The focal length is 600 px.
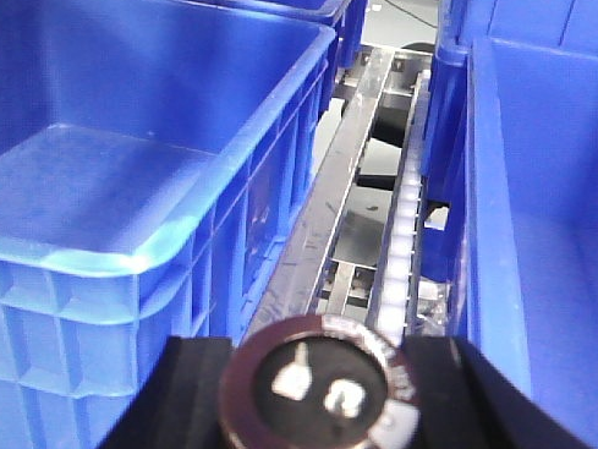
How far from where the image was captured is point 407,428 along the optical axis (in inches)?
3.31

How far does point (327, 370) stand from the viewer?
9.2cm

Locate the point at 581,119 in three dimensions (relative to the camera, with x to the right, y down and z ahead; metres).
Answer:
(0.277, -0.103, 0.590)

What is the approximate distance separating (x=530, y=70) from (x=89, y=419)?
0.49 m

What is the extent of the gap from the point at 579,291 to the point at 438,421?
1.695 ft

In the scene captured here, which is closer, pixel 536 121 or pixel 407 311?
pixel 407 311

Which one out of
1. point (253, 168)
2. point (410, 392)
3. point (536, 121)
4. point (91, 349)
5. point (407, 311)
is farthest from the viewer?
point (536, 121)

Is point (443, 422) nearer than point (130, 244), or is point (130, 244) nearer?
point (443, 422)

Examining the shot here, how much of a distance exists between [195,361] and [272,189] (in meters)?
0.36

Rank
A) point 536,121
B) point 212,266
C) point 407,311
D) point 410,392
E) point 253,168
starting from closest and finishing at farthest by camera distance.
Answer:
1. point 410,392
2. point 212,266
3. point 253,168
4. point 407,311
5. point 536,121

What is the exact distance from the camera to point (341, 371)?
3.63 inches

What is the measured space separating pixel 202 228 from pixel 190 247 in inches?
0.74

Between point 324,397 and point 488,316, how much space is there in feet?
0.56

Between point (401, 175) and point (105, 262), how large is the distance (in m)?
0.51

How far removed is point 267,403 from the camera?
0.09 metres

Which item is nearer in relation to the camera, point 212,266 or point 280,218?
point 212,266

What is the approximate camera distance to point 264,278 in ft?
1.67

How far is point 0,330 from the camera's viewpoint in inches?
10.89

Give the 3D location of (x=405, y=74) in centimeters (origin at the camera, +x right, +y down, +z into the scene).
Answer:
(21.2, -30.0, 119.9)

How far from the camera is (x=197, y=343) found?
0.354 feet

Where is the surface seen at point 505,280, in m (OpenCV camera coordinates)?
(0.090, 0.025, 0.263)

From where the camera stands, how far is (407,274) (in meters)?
0.57

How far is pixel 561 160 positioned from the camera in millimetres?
612
